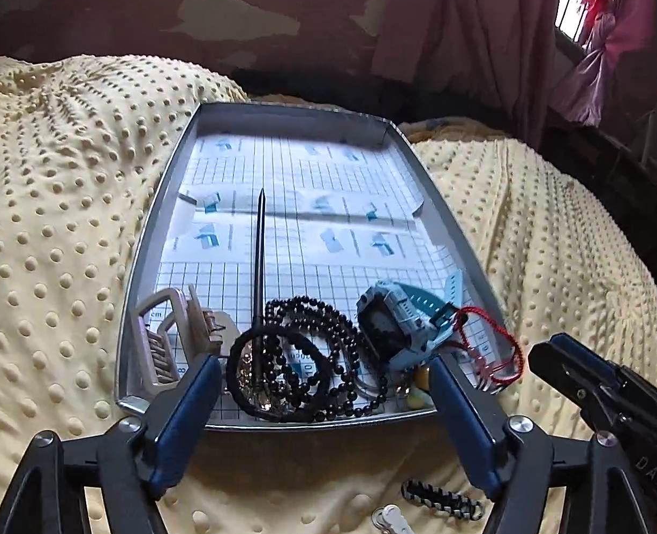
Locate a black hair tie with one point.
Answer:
(237, 370)

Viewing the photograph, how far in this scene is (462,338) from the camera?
22.2 centimetres

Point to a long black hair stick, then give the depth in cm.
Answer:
[259,247], 24.8 cm

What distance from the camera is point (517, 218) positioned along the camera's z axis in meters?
0.36

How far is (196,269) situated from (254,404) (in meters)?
0.11

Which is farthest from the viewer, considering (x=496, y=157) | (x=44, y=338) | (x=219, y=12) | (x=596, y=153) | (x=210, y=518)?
(x=596, y=153)

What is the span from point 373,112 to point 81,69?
0.70 metres

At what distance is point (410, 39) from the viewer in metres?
0.79

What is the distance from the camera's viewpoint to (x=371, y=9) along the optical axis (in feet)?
2.55

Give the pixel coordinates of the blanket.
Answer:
(9, 219)

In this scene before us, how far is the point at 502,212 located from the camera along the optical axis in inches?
13.94

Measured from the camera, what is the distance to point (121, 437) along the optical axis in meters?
0.06

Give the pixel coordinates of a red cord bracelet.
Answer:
(497, 348)

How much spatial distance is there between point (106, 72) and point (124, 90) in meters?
0.09

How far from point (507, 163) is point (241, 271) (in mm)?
427

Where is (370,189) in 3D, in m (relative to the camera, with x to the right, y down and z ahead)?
(0.044, -0.081, 0.336)

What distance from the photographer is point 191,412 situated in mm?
84

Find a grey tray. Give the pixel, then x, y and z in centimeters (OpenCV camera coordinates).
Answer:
(146, 241), at (-12.3, -1.7, 19.8)

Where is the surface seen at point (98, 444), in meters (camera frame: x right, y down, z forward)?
(-0.058, 0.045, 0.060)

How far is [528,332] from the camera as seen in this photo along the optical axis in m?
0.27

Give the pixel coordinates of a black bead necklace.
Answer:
(330, 327)

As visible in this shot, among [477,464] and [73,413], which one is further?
[73,413]

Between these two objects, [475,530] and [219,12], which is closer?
[475,530]
